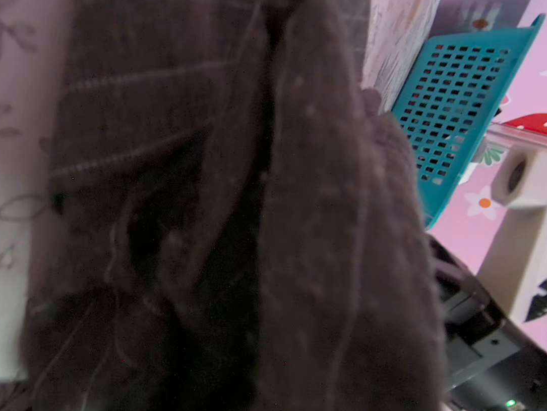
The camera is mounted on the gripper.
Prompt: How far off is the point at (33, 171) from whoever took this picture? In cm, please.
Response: 5.2

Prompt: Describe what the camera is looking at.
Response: A dark, greyish-brown striped cloth fills most of the view, bunched up and slightly blurry. On the right are a teal plastic basket with rectangular holes, a pink surface with a flower pattern, and some white and black equipment. A pale strip with a faint leaf-like pattern runs along the left edge.

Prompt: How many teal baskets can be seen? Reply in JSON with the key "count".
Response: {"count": 1}

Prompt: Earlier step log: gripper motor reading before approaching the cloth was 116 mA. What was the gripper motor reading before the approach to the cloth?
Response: 116 mA

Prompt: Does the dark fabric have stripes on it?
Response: Yes, thin pale stripes.

